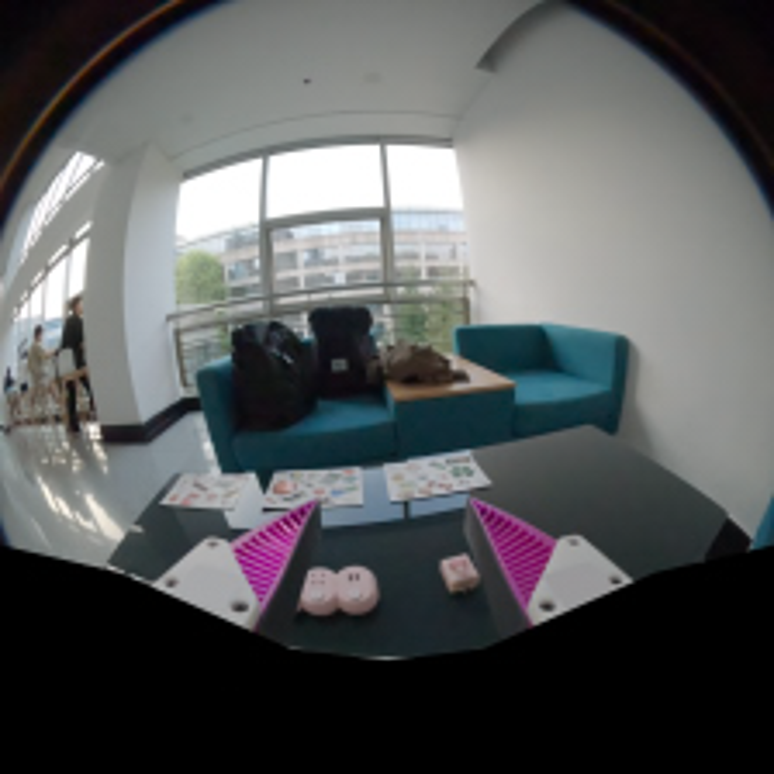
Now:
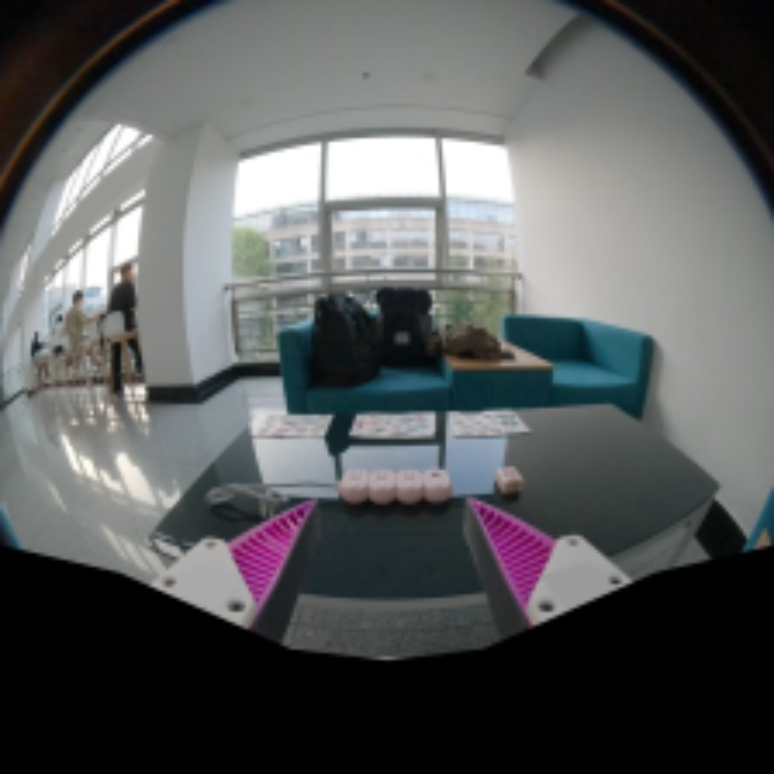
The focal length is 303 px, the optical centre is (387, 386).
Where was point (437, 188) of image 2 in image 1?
[381, 198]
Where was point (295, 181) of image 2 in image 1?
[237, 200]
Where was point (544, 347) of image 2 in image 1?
[502, 358]
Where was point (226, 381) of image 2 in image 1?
[175, 416]
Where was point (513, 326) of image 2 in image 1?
[465, 338]
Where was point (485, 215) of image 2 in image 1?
[436, 225]
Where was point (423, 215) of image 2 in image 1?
[371, 228]
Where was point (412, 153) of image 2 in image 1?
[356, 162]
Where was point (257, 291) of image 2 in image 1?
[203, 319]
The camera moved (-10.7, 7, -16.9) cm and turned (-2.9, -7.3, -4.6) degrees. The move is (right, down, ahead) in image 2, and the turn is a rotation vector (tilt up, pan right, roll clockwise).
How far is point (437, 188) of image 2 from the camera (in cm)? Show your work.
Same point in image 1: (381, 198)
Lens distortion: too large to triangulate
Depth by eye ~ 284.5 cm
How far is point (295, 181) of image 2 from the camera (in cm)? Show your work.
Same point in image 1: (237, 200)
Lens distortion: too large to triangulate
Depth by eye ~ 283.3 cm
